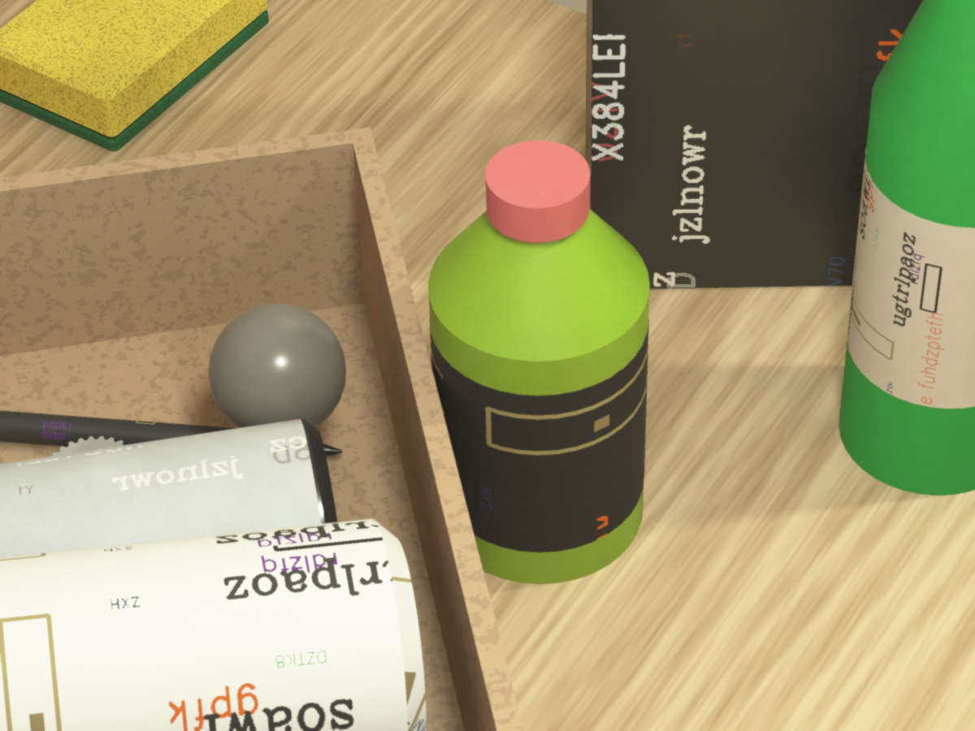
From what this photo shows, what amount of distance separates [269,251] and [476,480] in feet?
0.443

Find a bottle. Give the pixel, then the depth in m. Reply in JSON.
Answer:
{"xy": [543, 369], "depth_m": 0.785}

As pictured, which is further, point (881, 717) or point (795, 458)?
point (795, 458)

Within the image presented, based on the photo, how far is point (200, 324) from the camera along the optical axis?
0.933 m

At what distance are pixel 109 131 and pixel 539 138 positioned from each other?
0.159m

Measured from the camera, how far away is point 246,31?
104.9cm

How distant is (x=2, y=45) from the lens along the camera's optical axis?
3.314 ft

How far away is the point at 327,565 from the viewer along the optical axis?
0.733 meters

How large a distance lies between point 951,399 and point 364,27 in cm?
32.2

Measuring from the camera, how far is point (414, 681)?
727 millimetres

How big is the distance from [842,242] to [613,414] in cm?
15.9

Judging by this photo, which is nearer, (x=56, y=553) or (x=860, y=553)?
(x=56, y=553)

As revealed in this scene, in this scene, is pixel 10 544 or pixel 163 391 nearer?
pixel 10 544

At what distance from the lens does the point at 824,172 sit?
90.9 cm

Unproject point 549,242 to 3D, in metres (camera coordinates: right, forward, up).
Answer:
(0.018, 0.777, 0.035)

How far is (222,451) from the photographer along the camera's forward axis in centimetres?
80.0

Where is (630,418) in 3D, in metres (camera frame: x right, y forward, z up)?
(0.043, 0.819, -0.016)

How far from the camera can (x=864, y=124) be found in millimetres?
895
